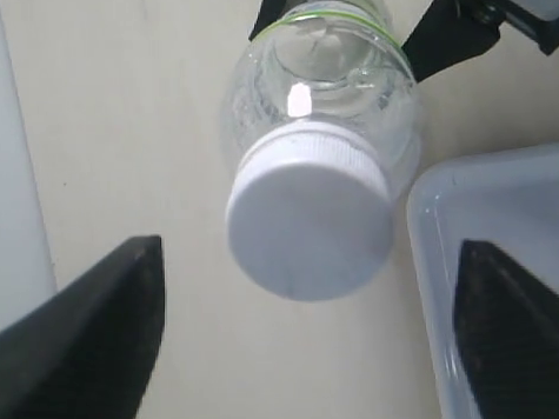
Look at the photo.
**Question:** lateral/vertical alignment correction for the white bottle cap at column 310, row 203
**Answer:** Left: 0.1 in; up: 0.5 in.

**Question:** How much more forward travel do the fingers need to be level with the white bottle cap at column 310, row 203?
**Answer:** 0.3 in.

